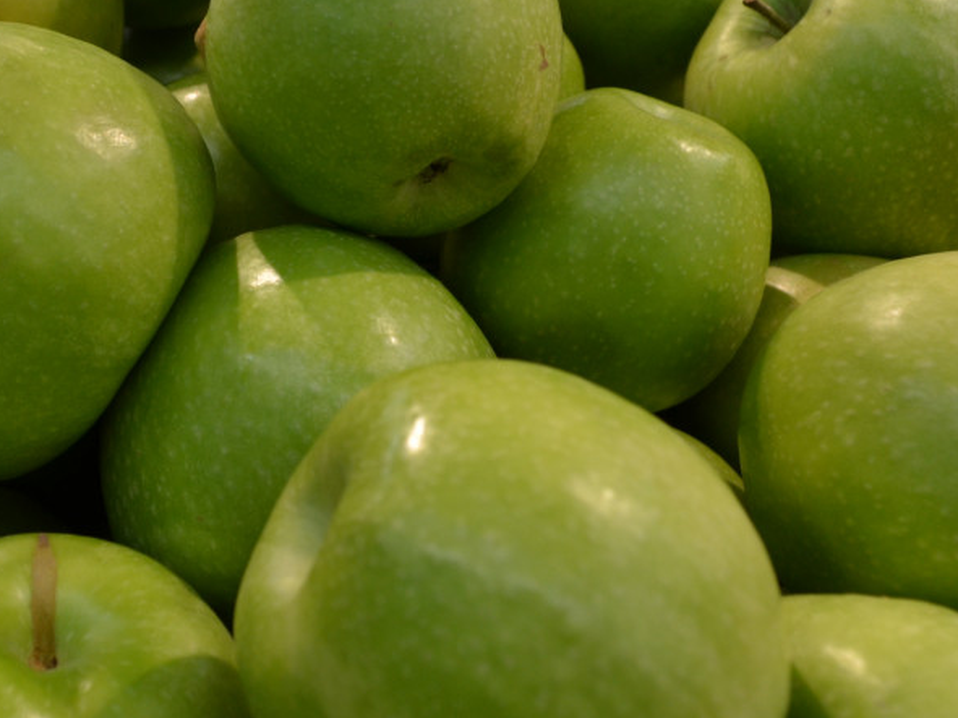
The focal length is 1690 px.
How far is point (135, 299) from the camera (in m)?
0.28
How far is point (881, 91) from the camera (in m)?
0.31
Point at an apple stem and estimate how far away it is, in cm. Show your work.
Pixel: (44, 605)
Opposite edges: (42, 671), (44, 534)
Apparent span = √((44 - 42)² + (671 - 534)²) = 137 px
Actual span ≈ 2.1 cm
Depth = focal length · actual span / apparent span = 1690 · 2.1 / 137 = 25.9 cm
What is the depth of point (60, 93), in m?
0.28
